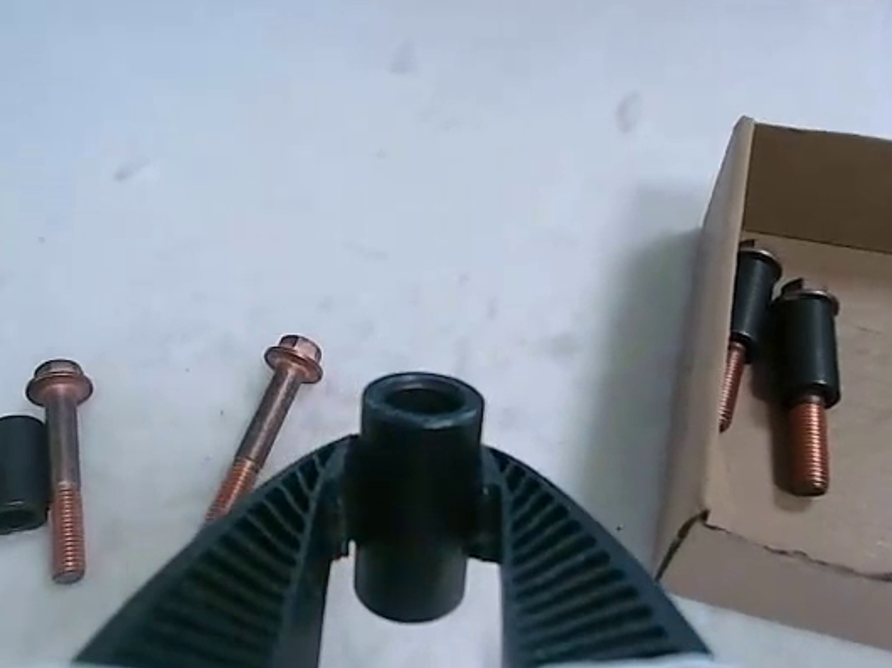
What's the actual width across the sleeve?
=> Around 0.8 in
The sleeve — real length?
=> Around 1.7 in
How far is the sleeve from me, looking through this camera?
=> Around 4.5 in
